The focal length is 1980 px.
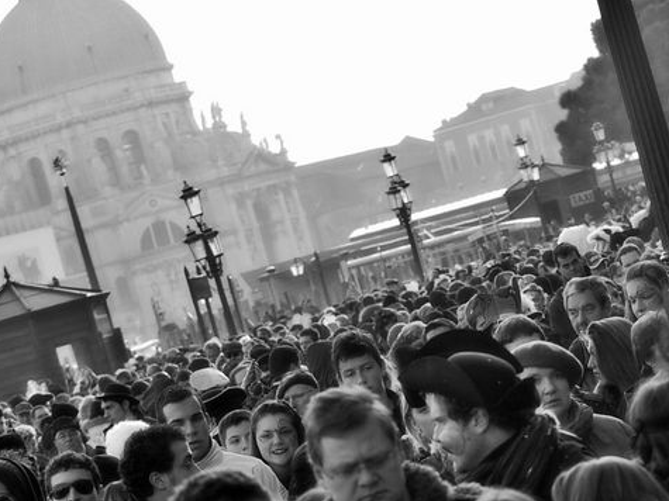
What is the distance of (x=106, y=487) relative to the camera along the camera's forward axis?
957cm

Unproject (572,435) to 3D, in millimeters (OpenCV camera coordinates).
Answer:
(818, 637, 6766)

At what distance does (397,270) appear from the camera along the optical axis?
69.5 m

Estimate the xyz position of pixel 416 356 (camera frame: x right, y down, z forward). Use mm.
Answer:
(301, 393, 7287)

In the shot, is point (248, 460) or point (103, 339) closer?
point (248, 460)

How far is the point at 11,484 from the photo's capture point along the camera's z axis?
7083mm

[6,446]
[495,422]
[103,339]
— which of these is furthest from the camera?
[103,339]

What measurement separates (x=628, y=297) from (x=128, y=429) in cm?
256

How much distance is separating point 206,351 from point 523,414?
15310 millimetres

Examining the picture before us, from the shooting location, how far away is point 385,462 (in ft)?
17.8

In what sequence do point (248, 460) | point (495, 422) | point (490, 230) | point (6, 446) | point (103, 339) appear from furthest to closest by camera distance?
point (490, 230) > point (103, 339) > point (6, 446) > point (248, 460) > point (495, 422)

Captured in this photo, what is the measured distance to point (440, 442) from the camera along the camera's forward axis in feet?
21.4

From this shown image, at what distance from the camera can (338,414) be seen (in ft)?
17.9

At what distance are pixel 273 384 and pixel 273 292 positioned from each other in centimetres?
6510

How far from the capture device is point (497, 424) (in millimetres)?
6376

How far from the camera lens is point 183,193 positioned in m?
34.5

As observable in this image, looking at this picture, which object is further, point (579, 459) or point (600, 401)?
point (600, 401)

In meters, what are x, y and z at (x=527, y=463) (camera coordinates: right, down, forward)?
(0.62, 0.68, 6.29)

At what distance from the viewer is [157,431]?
7.40 metres

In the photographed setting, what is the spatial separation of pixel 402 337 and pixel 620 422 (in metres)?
3.87

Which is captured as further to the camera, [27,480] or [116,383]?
[116,383]

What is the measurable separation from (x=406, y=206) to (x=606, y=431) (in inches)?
1146

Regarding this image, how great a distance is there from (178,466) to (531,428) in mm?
1595
